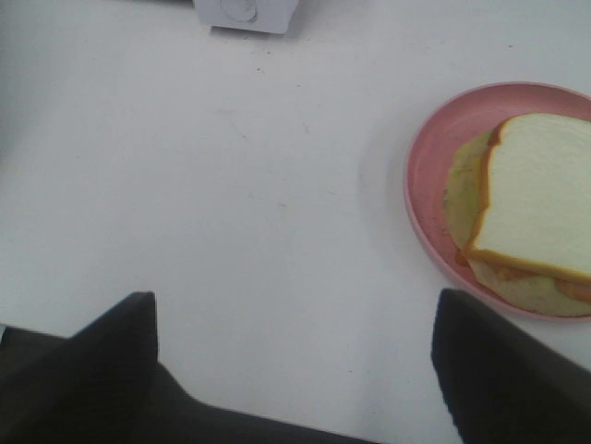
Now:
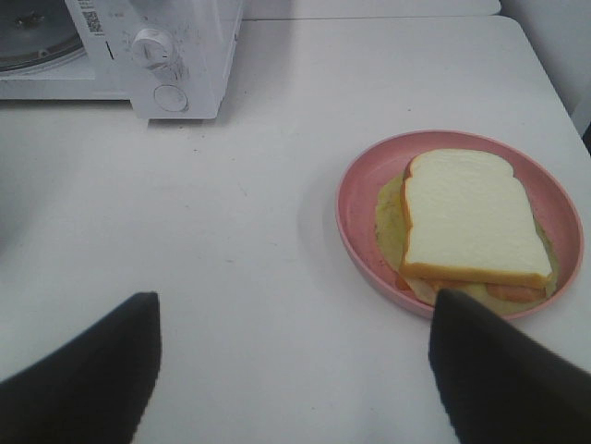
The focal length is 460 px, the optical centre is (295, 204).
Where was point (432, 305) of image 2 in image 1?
[491, 291]
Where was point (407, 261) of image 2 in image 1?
[475, 246]
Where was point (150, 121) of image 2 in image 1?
[213, 28]
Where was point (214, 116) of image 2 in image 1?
[284, 30]
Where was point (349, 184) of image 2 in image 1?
[424, 137]
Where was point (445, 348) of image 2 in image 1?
on the gripper
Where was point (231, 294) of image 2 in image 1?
[281, 241]
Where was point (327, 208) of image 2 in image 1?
[394, 159]
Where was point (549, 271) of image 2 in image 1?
out of view
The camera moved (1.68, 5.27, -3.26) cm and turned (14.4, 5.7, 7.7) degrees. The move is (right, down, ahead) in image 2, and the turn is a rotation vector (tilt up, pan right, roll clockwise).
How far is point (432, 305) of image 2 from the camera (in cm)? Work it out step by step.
In image 1: (491, 291)
Lens distortion: small
Without the rotation = (491, 291) rotated by (-14.4, -5.7, -7.7) degrees = (469, 387)
Disparity in y = 387 - 305 = 82 px
Pixels from centre = 387 - 204 = 183 px
Depth = (focal length × move down - pixels from centre × move ahead) / disparity = (460 × 5.27 - 183 × (-3.26)) / 82 = (2424.2 - (-596.58)) / 82 = 3020.78 / 82 = 36.8 cm
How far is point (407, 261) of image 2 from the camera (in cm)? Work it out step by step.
In image 1: (475, 246)
Lens distortion: small
Without the rotation = (475, 246) rotated by (-14.4, -5.7, -7.7) degrees = (443, 341)
Disparity in y = 341 - 261 = 80 px
Pixels from centre = 341 - 204 = 137 px
Depth = (focal length × move down - pixels from centre × move ahead) / disparity = (460 × 5.27 - 137 × (-3.26)) / 80 = (2424.2 - (-446.62)) / 80 = 2870.82 / 80 = 35.9 cm
